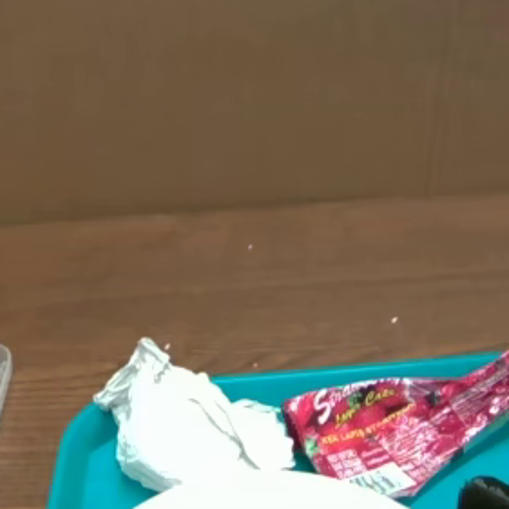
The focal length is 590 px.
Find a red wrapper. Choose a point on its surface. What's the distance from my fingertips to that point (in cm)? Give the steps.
Where the fingertips would meet: at (171, 500), depth: about 9.5 cm
Red wrapper: at (383, 432), depth: about 30.3 cm
Forward = object depth - fingertip depth = 30.3 - 9.5 = 20.8 cm
Right of the fingertips: about 10.7 cm
Down from the fingertips: about 3.8 cm
Distance = sqrt(forward^2 + right^2 + down^2) = sqrt(20.8^2 + 10.7^2 + 3.8^2) = 23.7 cm
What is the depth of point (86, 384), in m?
0.39
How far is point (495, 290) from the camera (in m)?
0.43
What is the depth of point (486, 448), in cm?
30.5
